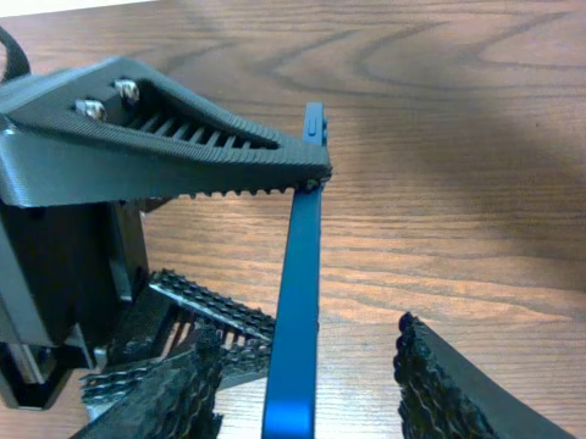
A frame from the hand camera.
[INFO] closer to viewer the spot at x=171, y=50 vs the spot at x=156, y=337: spot at x=156, y=337
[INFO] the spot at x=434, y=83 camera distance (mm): 375
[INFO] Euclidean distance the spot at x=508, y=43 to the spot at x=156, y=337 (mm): 404
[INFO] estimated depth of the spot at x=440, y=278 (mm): 330
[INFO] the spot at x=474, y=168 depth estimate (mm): 349
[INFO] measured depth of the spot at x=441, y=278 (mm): 329
